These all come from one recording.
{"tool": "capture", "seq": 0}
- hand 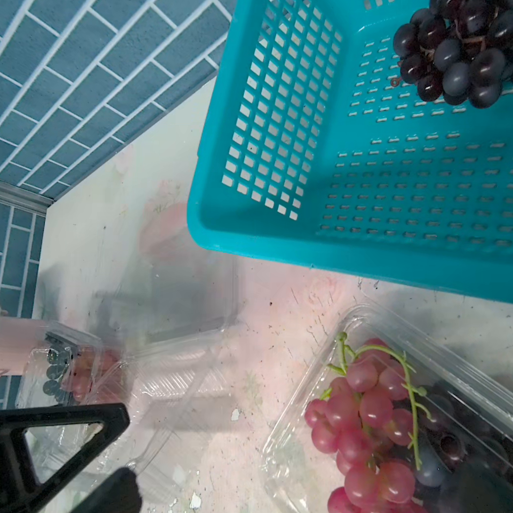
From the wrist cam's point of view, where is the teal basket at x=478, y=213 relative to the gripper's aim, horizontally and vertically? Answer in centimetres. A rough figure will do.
right: 13 cm / up: 3 cm

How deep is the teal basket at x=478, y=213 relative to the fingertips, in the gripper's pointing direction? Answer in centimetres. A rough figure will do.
16 cm

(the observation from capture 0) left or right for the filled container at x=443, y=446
right

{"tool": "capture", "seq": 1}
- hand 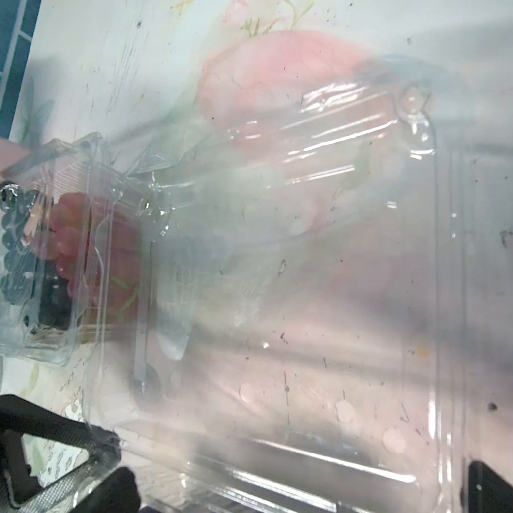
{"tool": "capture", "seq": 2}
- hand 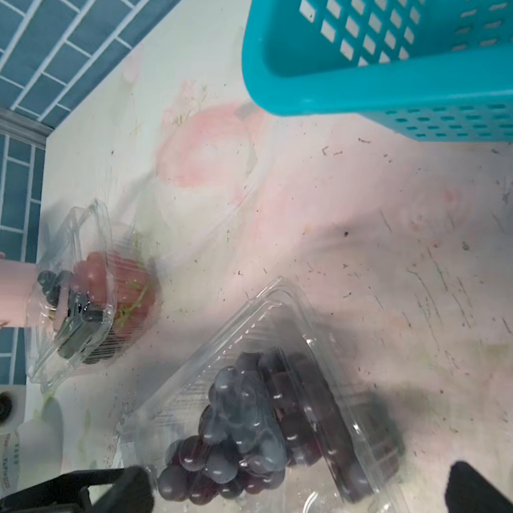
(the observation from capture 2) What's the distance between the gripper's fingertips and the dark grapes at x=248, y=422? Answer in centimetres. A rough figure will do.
10 cm

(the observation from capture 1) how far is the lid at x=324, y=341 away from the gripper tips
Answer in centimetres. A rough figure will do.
8 cm

